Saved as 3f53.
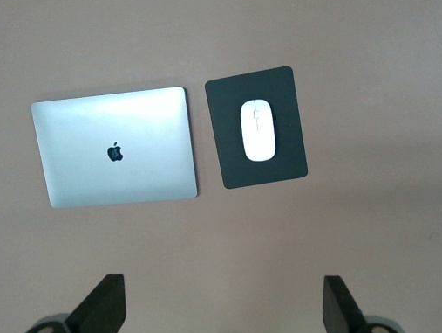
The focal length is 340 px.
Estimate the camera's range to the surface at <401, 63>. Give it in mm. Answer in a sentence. By my estimate, the surface at <401, 63> is 582 millimetres from the camera.
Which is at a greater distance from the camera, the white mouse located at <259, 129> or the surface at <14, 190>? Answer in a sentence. Of the white mouse located at <259, 129> and the surface at <14, 190>, the more remote from the camera is the surface at <14, 190>.
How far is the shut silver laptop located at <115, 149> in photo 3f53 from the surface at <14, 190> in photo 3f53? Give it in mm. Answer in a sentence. The actual distance between the shut silver laptop located at <115, 149> in photo 3f53 and the surface at <14, 190> in photo 3f53 is close to 238 millimetres.
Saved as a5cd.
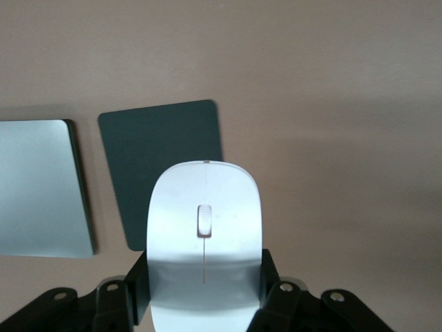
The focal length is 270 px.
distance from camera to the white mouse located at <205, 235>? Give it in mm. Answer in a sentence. The z-distance from the camera to the white mouse located at <205, 235> is 129 millimetres.
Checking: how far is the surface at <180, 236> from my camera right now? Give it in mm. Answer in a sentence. Relative to the camera, the surface at <180, 236> sits at a depth of 129 millimetres.
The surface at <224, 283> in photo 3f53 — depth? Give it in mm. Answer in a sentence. The image puts the surface at <224, 283> in photo 3f53 at a depth of 696 millimetres.
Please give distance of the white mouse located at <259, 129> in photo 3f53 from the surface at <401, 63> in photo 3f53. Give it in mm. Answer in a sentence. Measured point to point, the white mouse located at <259, 129> in photo 3f53 and the surface at <401, 63> in photo 3f53 are 282 millimetres apart.
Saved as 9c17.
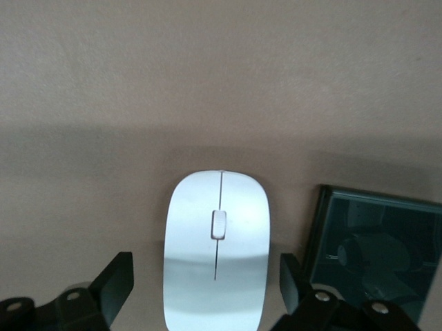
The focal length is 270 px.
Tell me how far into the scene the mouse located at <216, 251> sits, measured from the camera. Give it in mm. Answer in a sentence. Looking through the camera, the mouse located at <216, 251> is about 142 millimetres away.
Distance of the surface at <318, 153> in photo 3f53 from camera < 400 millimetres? no
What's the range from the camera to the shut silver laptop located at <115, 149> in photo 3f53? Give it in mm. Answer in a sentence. Looking through the camera, the shut silver laptop located at <115, 149> in photo 3f53 is about 668 millimetres away.
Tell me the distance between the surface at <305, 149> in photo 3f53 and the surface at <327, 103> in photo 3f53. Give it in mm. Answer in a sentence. From the surface at <305, 149> in photo 3f53 to the surface at <327, 103> in photo 3f53 it is 93 millimetres.
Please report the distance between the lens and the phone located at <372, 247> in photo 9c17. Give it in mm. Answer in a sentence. In camera coordinates, the phone located at <372, 247> in photo 9c17 has a depth of 151 millimetres.
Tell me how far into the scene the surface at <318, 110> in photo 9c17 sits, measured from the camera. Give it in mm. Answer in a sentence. Along the camera's viewing axis, the surface at <318, 110> in photo 9c17 is 149 millimetres out.
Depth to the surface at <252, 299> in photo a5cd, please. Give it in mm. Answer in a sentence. In camera coordinates, the surface at <252, 299> in photo a5cd has a depth of 135 millimetres.
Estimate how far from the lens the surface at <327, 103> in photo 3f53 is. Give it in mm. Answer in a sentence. The surface at <327, 103> in photo 3f53 has a depth from the camera of 611 millimetres.
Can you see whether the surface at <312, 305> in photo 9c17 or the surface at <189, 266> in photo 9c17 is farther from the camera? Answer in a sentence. Between the surface at <312, 305> in photo 9c17 and the surface at <189, 266> in photo 9c17, the more distant from the lens is the surface at <189, 266> in photo 9c17.
